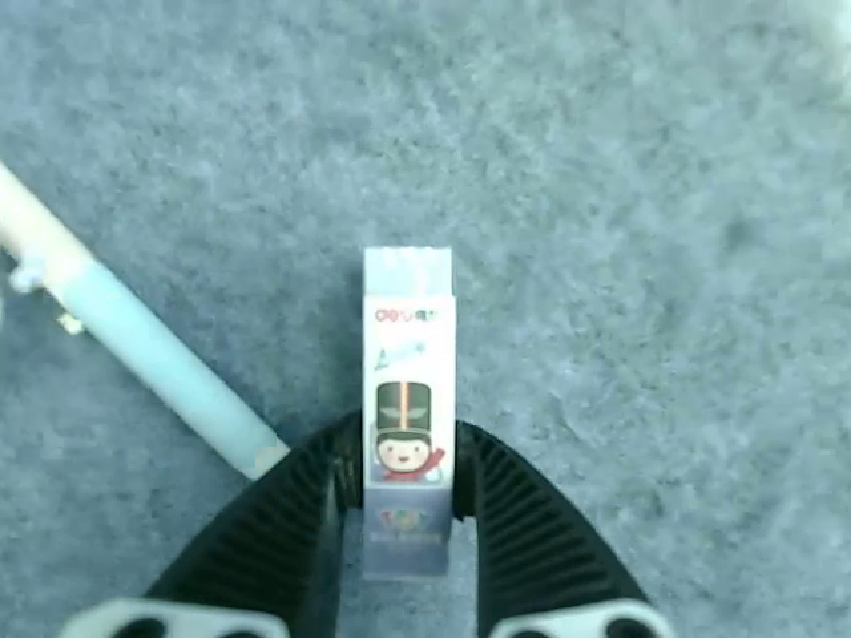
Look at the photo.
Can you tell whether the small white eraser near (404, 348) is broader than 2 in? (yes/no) No.
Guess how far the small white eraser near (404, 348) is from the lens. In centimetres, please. Approx. 11.2 cm.
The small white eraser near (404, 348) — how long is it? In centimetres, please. Approx. 6.5 cm.
